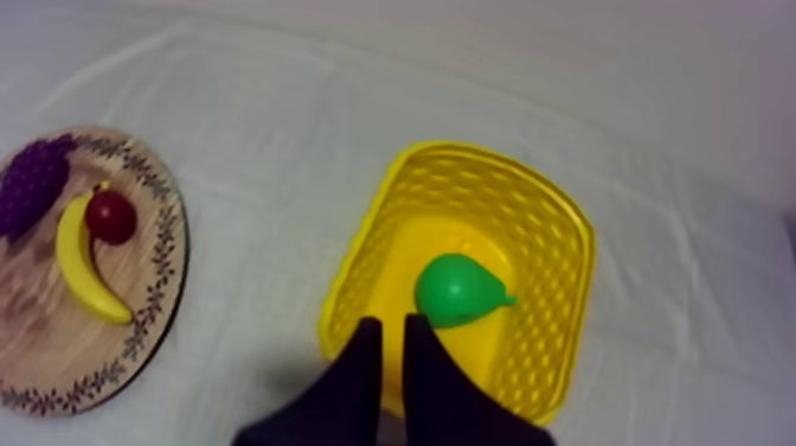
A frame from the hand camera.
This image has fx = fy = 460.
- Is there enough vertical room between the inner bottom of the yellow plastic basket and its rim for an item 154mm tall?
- No.
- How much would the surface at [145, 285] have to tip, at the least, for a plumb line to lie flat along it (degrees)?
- ~81°.
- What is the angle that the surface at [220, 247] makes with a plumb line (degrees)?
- ~90°.
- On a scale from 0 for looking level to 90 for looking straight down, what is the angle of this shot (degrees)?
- ~63°.
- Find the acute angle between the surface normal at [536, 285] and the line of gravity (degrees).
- ~72°.
